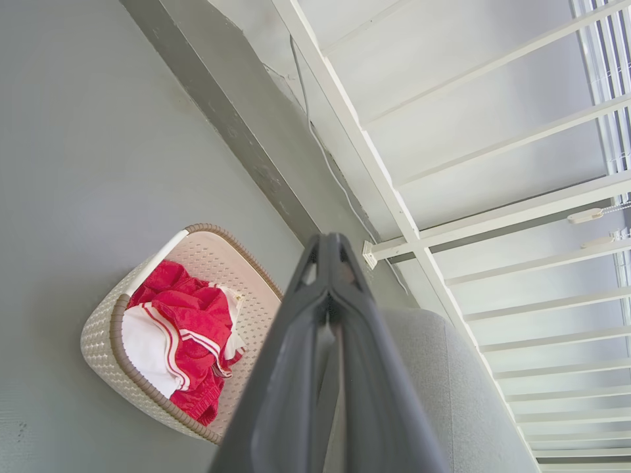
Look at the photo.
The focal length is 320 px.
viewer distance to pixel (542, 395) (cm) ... 130
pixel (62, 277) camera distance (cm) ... 40
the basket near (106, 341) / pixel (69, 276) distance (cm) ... 16
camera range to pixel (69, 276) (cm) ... 41
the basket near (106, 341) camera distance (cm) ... 32
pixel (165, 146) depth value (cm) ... 59
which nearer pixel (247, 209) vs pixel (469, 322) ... pixel (247, 209)
